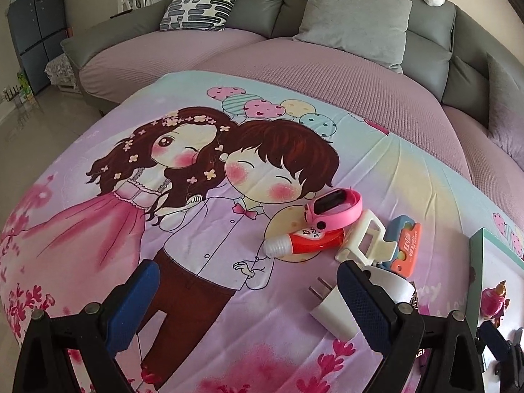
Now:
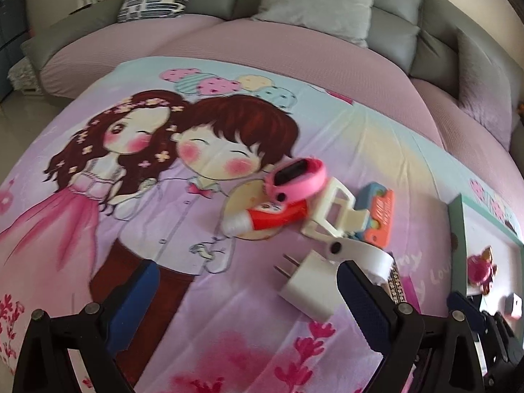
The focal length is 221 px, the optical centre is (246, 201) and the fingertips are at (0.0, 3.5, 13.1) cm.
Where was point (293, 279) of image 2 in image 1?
[325, 301]
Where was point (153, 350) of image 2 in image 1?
[186, 355]
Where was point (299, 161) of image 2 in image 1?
[338, 191]
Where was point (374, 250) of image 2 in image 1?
[398, 279]
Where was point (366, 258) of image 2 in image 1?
[390, 285]
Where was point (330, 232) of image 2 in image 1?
[361, 260]
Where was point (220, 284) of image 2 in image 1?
[257, 300]
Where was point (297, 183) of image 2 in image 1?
[336, 214]
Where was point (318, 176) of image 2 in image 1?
[356, 208]
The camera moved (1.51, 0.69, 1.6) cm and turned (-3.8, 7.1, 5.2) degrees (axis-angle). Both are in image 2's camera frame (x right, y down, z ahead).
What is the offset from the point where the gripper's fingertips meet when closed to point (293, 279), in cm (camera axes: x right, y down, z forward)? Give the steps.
Same point in image 1: (325, 301)
Lens distortion: too large to triangulate
Estimated depth ~ 14.6 cm
Right of the camera ~ 3.3 cm
Down from the camera ~ 5.5 cm
From the fingertips = (right, down, depth) - fingertips = (3.3, 5.5, 14.6) - (0.0, 3.5, 13.1) = (3.3, 2.0, 1.5) cm
Between the fingers? no
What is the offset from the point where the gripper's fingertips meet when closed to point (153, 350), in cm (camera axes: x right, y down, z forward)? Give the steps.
Same point in image 1: (186, 355)
Lens distortion: too large to triangulate
Estimated depth ~ 12.7 cm
Right of the camera ~ -7.1 cm
Down from the camera ~ 11.3 cm
From the fingertips = (right, down, depth) - fingertips = (-7.1, 11.3, 12.7) - (0.0, 3.5, 13.1) = (-7.1, 7.8, -0.4) cm
Between the fingers? no
